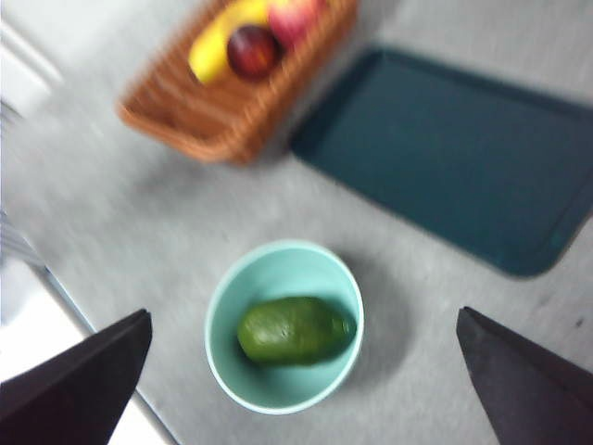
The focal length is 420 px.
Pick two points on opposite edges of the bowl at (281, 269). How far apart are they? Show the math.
Real size ≈ 12.1 cm
Opposite edges: (284, 241), (284, 413)
Size in pixels = 413 - 241 = 172 px
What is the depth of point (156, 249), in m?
0.441
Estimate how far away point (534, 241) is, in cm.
31.1
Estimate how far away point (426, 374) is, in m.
0.300
